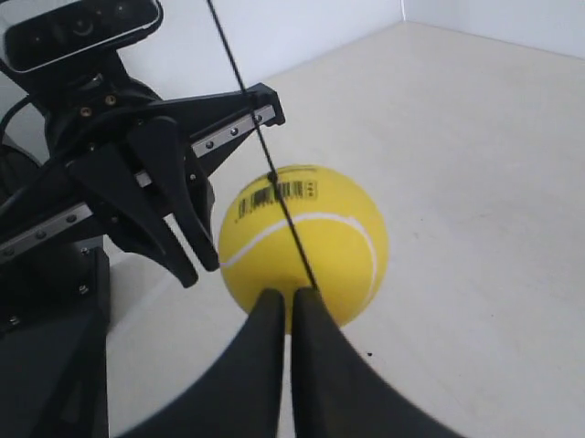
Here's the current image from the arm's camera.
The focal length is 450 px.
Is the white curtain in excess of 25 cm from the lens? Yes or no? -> I can't tell, because I don't see any white curtain.
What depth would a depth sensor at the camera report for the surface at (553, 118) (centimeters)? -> Its depth is about 52.7 cm.
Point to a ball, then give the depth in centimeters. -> (306, 241), 12.2 cm
